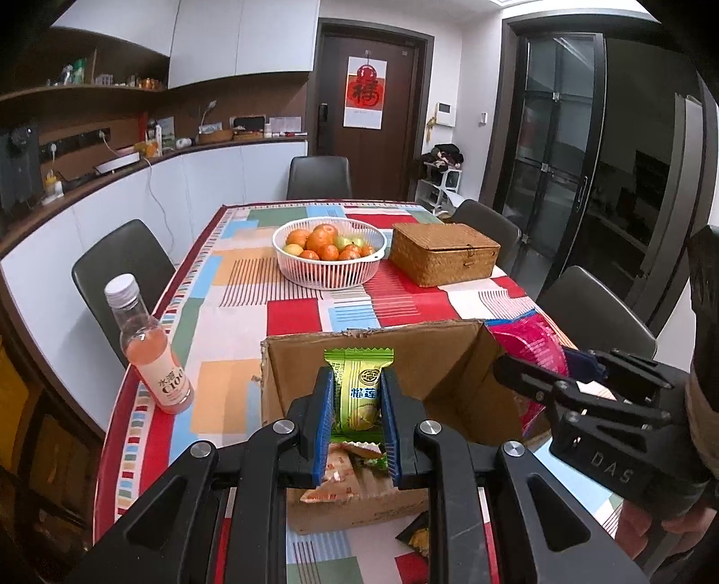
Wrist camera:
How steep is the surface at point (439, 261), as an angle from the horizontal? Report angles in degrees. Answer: 87°
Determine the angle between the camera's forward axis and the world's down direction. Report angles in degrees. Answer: 56°
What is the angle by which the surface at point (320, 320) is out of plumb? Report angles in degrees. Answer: 90°
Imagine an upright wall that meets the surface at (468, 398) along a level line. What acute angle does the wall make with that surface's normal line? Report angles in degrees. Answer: 87°
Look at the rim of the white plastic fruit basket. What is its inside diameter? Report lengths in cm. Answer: 25.1 centimetres
